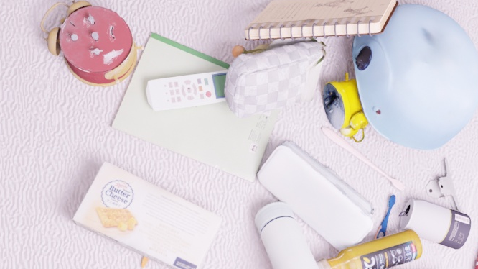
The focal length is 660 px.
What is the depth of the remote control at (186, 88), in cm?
110.0
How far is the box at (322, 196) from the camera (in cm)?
113.3
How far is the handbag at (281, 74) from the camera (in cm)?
108.8
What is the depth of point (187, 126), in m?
1.115
